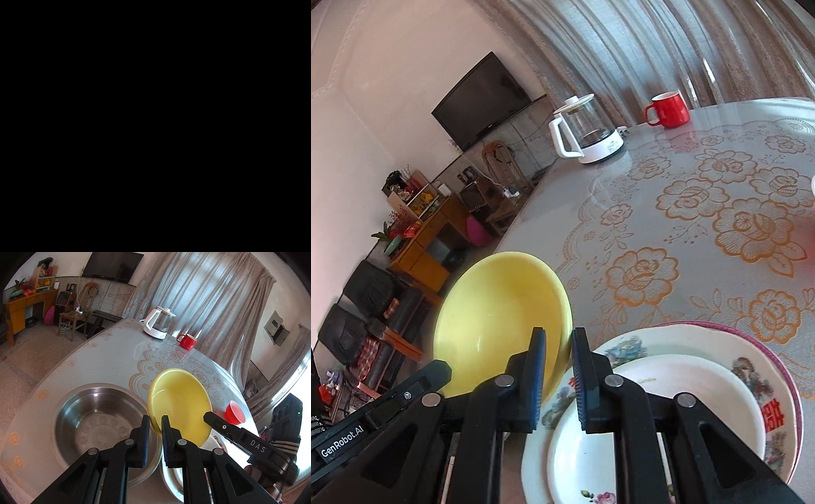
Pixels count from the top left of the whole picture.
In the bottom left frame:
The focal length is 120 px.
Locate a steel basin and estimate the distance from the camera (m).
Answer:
[97, 419], 0.206 m

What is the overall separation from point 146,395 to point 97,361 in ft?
0.569

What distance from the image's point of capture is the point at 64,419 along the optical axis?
0.139 m

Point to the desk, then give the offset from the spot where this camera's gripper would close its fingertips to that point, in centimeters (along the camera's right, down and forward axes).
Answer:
[109,361], offset (-13.7, -11.5, 20.5)

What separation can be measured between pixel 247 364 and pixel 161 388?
86.77 inches

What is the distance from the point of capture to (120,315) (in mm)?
1676

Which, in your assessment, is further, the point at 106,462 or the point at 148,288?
the point at 148,288

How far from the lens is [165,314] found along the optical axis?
1.753 ft

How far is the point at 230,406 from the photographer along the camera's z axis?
1.258ft

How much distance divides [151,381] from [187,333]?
1.709m

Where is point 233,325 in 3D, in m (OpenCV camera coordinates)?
(1.227, -0.977, 1.387)

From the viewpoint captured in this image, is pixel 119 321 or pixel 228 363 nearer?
pixel 119 321

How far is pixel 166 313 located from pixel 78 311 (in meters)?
1.822

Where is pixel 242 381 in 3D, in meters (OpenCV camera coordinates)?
(1.627, -0.099, 1.767)

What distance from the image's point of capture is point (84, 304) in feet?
4.698

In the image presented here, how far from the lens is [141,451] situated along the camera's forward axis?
2.80 inches

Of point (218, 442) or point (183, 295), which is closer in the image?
point (218, 442)

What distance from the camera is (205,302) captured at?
4.378 ft

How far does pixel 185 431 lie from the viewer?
17.0 centimetres
